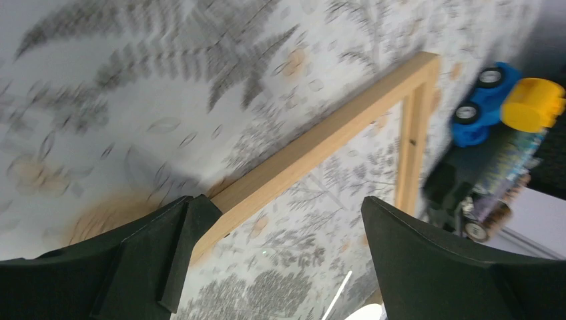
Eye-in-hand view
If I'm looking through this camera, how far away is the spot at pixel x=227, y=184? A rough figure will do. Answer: 6 in.
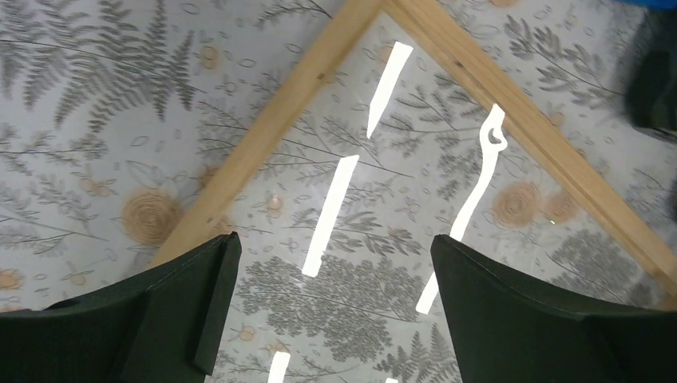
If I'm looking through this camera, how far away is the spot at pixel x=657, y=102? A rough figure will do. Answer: 9 in.
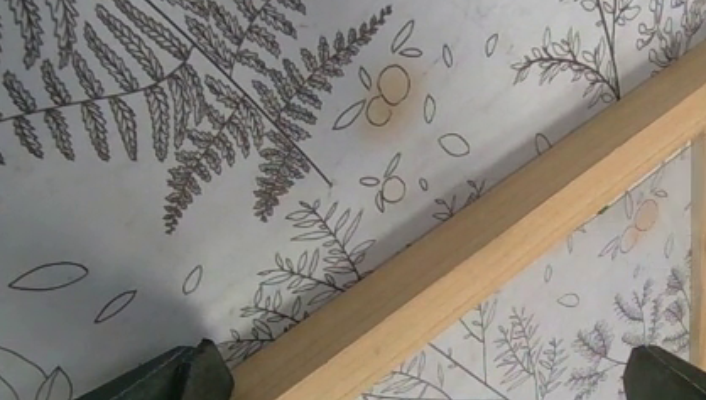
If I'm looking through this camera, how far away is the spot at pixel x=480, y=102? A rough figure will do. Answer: 7 in.
